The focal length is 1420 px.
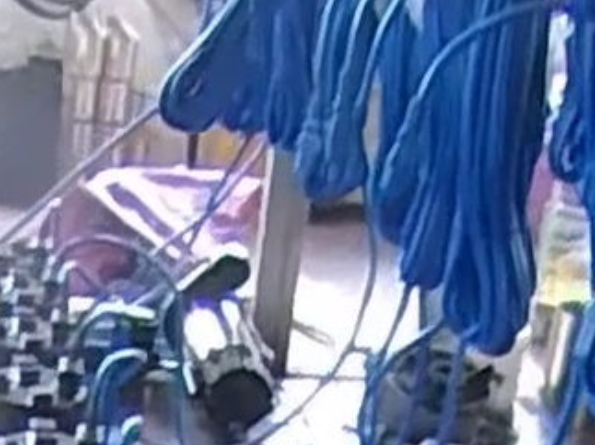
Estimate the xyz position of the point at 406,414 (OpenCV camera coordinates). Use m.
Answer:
(0.114, 0.204, 1.510)

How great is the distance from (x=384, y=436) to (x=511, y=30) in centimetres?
64.0

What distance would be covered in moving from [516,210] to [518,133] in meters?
0.081

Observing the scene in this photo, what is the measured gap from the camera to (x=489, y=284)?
1.178m

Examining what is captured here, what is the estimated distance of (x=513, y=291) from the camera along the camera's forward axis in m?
1.153

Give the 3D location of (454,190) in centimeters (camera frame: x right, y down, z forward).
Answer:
(12.6, -2.6, 116.0)

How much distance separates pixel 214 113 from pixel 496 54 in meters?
0.679

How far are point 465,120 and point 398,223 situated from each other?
188 mm

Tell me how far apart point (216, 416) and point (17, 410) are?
633 mm

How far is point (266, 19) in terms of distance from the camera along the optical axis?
63.22 inches

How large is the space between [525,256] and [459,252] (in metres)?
0.054

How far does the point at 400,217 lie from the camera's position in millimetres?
1231

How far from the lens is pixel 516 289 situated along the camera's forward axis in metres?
1.153

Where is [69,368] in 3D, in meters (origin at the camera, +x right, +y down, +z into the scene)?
(-0.190, 0.122, 1.165)

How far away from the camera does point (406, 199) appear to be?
1.209 meters

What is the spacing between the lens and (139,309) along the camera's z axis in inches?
71.96

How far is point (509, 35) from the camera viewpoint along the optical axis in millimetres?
976

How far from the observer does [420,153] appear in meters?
1.140
